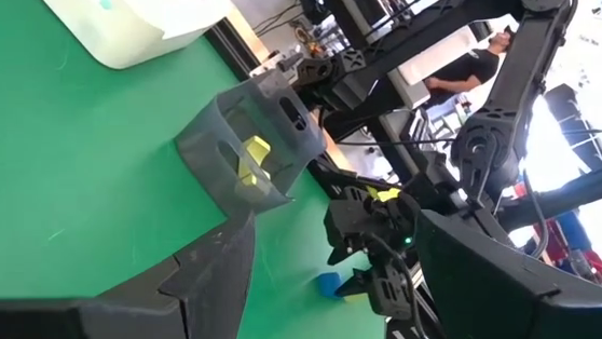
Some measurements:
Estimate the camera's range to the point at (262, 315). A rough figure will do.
37 centimetres
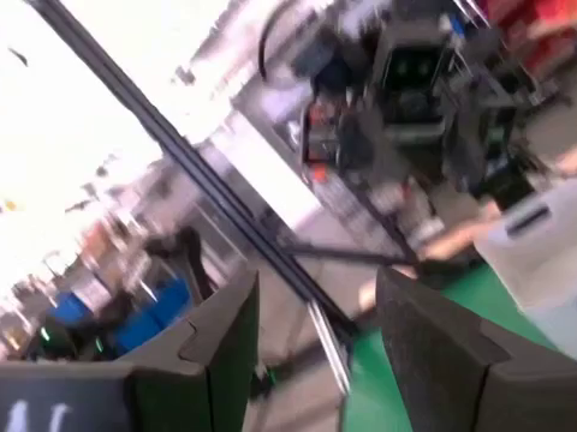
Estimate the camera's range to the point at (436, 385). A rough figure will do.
7 centimetres
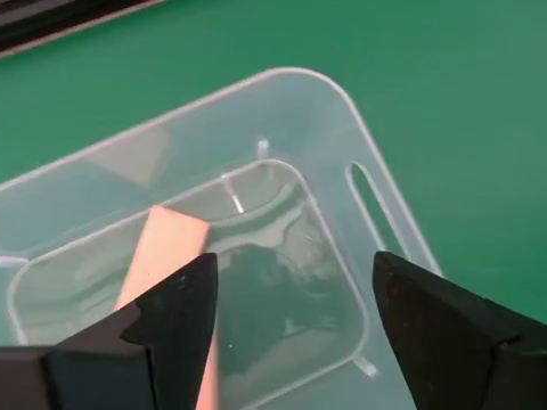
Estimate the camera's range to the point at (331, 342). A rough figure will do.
20 centimetres
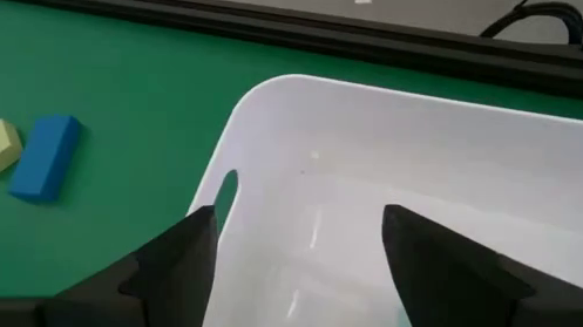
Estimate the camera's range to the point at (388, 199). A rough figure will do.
21 centimetres
